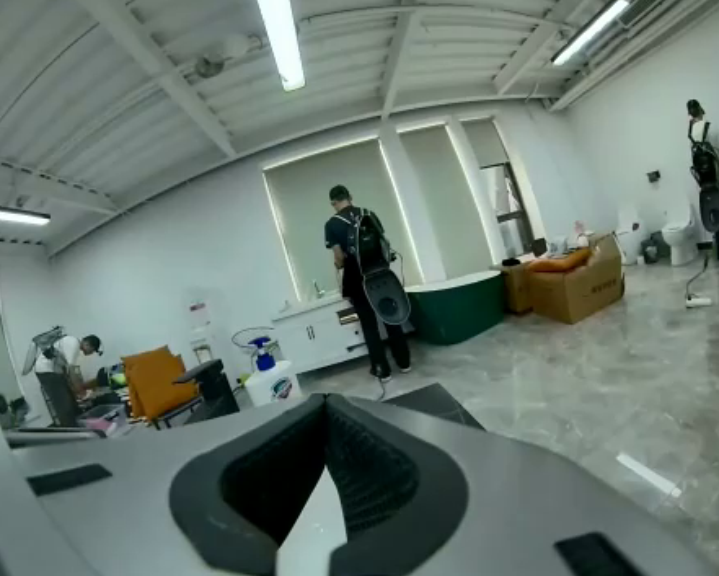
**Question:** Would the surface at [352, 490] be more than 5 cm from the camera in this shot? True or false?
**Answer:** true

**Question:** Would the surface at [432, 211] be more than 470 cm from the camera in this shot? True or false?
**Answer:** false

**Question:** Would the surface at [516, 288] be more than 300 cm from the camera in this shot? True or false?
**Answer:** false

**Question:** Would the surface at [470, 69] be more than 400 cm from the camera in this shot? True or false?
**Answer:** false

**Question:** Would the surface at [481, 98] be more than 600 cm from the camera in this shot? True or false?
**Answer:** false

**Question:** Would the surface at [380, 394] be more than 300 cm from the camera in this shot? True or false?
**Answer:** false

